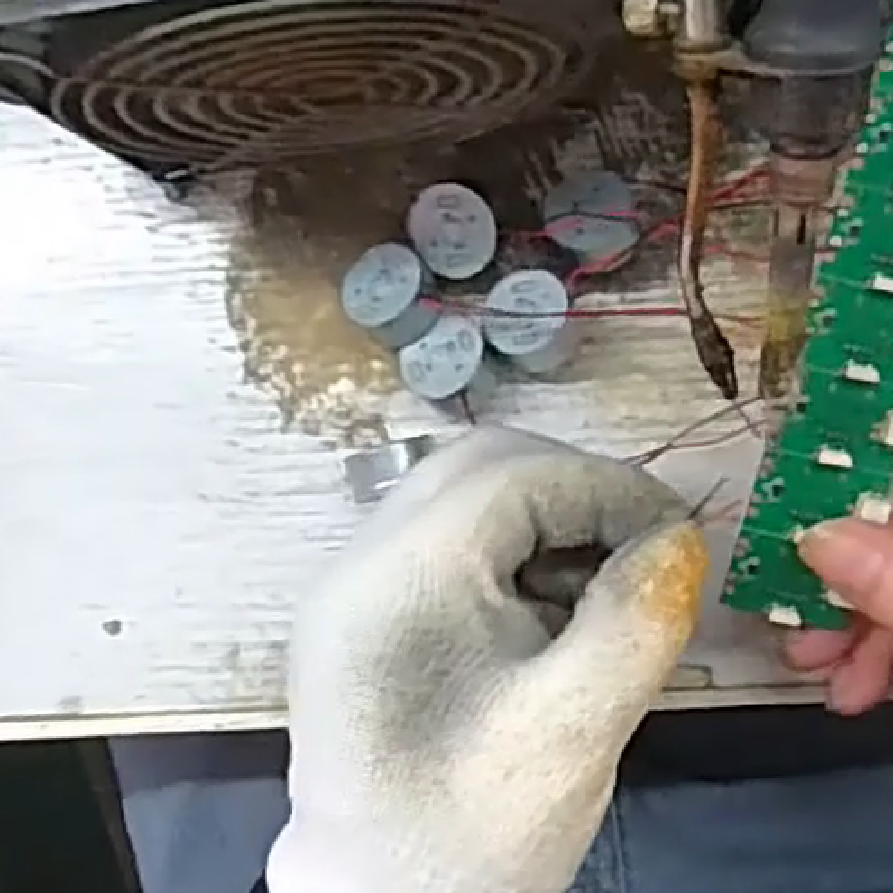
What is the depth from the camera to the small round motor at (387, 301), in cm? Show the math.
Edges: (354, 262), (423, 331)
Actual span across the view ≈ 2.6 cm
Apparent span = √((423 − 354)² + (331 − 262)²) = 98 px
Focal length ≈ 1170 px
Depth = focal length × actual span ÷ apparent span = 1170 × 2.6 ÷ 98 = 31.0 cm
